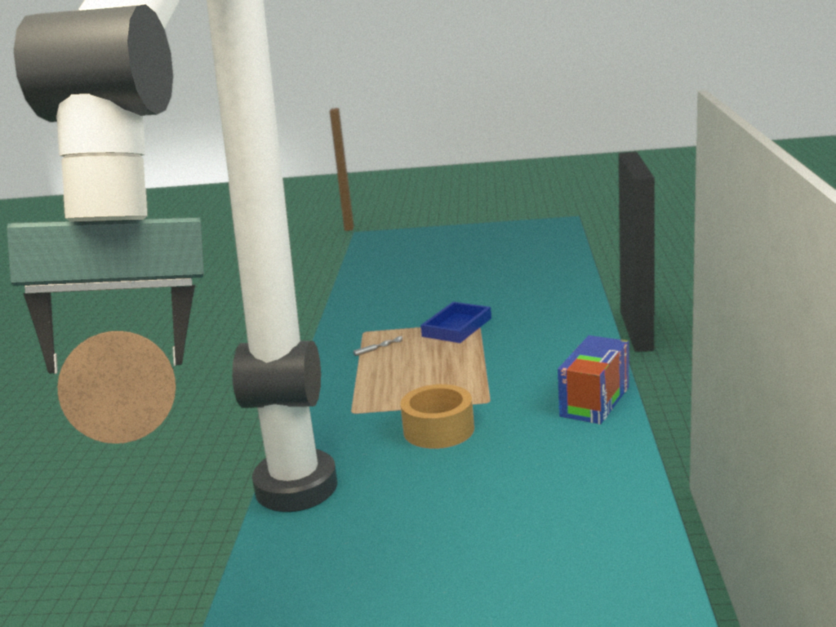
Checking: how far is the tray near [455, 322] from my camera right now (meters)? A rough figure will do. From where the picture was taken, the tray near [455, 322] is about 1.7 m away.
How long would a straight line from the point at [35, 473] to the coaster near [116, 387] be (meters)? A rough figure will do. Between the point at [35, 473] and the coaster near [116, 387], the distance is 2.4 m.
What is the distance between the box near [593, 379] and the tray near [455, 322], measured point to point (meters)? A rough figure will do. The segment joining the box near [593, 379] and the tray near [455, 322] has a length of 0.4 m.
